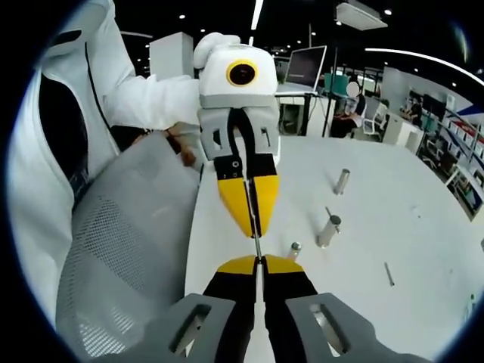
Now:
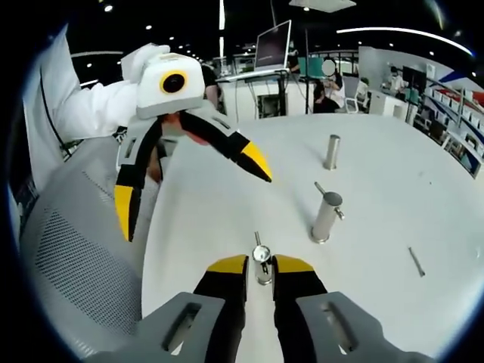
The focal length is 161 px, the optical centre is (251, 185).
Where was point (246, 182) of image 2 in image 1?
hidden
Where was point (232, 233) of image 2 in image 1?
hidden
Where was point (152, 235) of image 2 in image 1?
[195, 226]
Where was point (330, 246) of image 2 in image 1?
[328, 251]
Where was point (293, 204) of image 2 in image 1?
[306, 217]
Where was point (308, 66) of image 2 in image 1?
[334, 83]
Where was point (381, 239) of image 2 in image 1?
[365, 253]
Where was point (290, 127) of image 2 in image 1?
[309, 149]
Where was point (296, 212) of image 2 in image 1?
[308, 224]
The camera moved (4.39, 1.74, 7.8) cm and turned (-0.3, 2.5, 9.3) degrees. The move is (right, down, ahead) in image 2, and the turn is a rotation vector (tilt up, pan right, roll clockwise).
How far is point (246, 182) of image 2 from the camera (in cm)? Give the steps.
In image 1: hidden, so can't triangulate
Depth ~ 26.8 cm
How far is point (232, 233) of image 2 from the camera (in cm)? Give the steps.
In image 1: hidden, so can't triangulate
Depth ~ 19.3 cm
